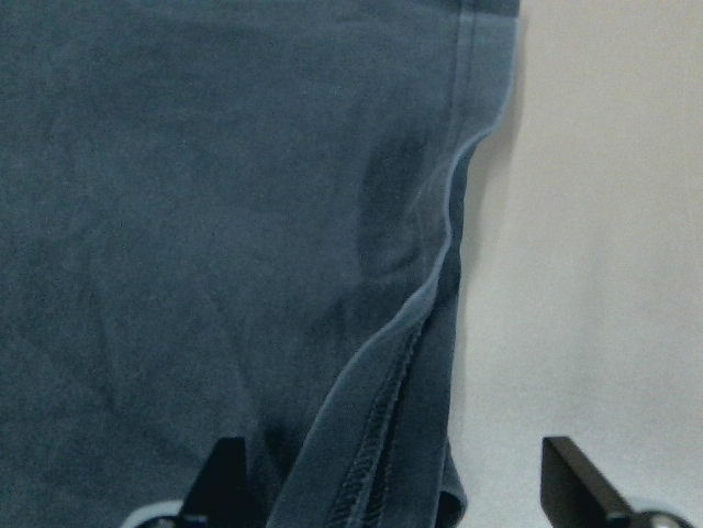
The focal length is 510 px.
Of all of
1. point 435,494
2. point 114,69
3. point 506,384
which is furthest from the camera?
point 114,69

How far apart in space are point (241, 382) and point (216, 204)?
0.067 metres

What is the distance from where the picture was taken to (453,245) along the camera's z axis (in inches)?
7.69

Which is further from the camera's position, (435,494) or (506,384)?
(506,384)

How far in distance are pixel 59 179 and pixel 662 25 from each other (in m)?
0.286

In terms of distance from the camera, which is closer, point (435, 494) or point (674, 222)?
point (435, 494)

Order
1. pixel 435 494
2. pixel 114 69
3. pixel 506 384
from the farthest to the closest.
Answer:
pixel 114 69, pixel 506 384, pixel 435 494

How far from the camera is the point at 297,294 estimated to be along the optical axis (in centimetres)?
18.4

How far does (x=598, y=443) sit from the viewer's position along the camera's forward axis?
182 mm

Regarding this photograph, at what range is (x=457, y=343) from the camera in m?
0.186

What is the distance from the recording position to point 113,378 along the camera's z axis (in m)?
0.172

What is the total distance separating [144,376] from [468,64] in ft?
0.595

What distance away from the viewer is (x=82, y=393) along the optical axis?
171 mm

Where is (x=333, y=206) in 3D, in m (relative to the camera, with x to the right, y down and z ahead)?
(-0.008, -0.022, 0.198)

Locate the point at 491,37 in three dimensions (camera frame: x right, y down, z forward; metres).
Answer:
(0.062, -0.100, 0.228)

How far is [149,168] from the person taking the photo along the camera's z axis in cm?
19.5

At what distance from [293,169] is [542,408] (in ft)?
0.424

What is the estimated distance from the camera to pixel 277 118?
0.208 metres

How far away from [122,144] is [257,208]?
5.9cm

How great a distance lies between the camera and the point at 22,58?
0.199m

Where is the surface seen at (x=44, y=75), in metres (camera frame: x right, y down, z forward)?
(-0.121, -0.073, 0.199)

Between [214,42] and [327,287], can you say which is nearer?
[327,287]

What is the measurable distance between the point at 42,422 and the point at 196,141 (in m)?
0.114
